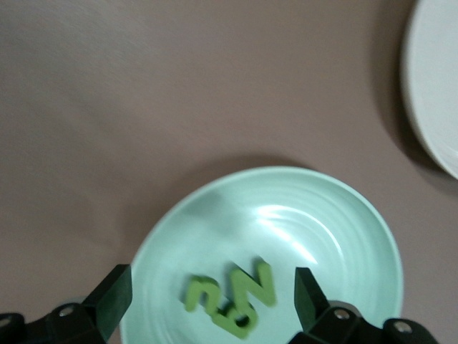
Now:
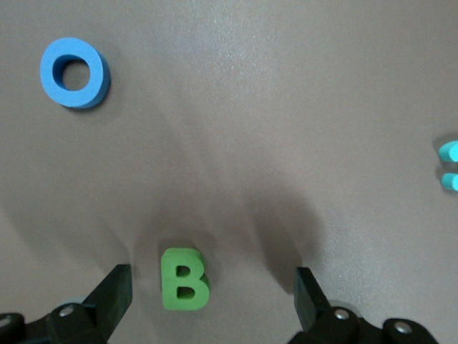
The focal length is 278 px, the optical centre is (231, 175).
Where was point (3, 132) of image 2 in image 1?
out of view
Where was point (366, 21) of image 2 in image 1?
out of view
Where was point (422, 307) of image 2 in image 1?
out of view
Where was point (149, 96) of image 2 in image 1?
out of view
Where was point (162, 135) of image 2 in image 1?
out of view
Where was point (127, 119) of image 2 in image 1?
out of view
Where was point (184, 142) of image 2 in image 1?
out of view
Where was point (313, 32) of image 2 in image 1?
out of view
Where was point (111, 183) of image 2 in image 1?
out of view
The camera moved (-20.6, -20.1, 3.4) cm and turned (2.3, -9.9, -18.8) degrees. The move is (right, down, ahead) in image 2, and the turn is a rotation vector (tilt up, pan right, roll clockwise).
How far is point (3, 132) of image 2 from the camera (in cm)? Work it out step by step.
Same point in image 1: out of view, so can't triangulate
Estimated depth ≈ 14.4 cm
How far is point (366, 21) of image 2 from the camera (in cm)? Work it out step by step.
Same point in image 1: out of view, so can't triangulate
Estimated depth ≈ 13.2 cm
